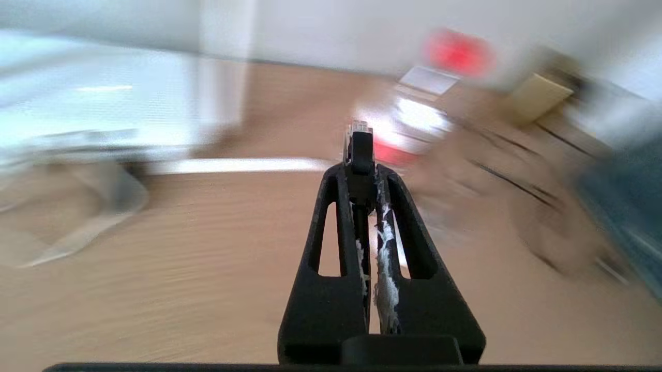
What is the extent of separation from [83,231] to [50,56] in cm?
19.0

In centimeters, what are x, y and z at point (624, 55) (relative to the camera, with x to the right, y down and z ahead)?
(60.9, -28.3, 68.7)

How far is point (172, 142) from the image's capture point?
0.35 m

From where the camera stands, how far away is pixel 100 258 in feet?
0.99

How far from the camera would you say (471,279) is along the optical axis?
43.3cm

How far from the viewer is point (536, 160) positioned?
61.4cm

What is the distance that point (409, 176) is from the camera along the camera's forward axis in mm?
473

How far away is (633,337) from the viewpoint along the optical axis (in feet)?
1.63

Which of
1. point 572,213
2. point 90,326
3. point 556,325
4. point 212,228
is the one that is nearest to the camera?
point 90,326

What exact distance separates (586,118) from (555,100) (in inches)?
9.27

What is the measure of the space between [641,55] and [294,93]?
0.71 m

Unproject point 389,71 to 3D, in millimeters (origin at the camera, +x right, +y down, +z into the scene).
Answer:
(102, -209, 578)

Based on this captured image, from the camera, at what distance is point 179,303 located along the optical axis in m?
0.31

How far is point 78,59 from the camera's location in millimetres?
351

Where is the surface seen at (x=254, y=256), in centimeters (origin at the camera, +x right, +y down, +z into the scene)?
(-8.1, 6.8, 35.2)

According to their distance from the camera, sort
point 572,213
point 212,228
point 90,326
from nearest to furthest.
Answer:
point 90,326 < point 212,228 < point 572,213

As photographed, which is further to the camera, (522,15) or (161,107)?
(522,15)

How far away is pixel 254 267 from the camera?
13.68 inches

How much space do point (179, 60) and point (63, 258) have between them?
0.24 metres

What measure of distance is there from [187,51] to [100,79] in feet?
0.43

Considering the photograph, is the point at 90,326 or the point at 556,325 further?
the point at 556,325

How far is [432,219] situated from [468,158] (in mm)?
155

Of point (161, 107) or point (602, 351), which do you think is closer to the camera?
point (161, 107)
